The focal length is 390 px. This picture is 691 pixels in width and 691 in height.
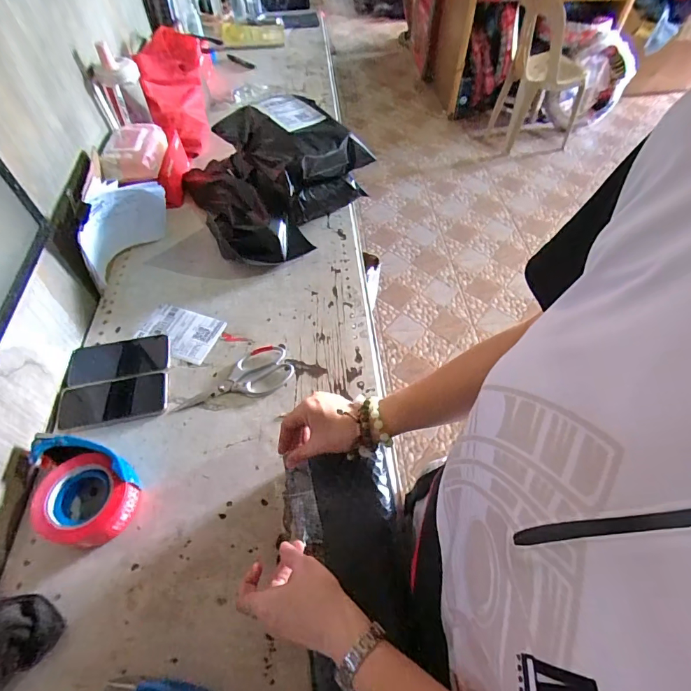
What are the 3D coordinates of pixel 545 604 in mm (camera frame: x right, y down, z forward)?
(86, 111, 169)

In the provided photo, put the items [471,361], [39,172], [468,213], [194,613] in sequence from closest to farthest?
[471,361], [194,613], [39,172], [468,213]

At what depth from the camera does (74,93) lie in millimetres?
777

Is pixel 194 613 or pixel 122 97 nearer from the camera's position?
pixel 194 613

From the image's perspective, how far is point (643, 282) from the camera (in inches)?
7.26

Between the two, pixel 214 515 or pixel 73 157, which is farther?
pixel 73 157

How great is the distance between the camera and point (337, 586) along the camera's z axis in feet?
1.214

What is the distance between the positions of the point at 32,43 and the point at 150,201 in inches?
11.34

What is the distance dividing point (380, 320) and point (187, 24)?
4.412 ft

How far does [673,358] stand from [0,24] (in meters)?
0.921

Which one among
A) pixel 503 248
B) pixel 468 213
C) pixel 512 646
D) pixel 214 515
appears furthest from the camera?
pixel 468 213

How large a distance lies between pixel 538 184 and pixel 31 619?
2852mm

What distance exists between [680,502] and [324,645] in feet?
1.052

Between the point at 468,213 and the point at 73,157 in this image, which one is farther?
the point at 468,213

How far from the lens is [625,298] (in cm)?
19.0

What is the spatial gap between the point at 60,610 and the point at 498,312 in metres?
1.750

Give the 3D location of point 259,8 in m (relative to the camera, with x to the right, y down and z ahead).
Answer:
(-0.362, -1.416, 1.653)

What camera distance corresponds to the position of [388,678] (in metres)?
0.299

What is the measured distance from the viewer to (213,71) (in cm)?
136.8

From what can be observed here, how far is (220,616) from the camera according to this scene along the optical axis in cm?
48.4

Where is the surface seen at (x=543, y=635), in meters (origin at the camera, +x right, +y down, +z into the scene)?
(0.084, 0.123, 0.167)

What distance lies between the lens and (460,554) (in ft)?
0.867

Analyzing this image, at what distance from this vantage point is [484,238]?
213.8cm
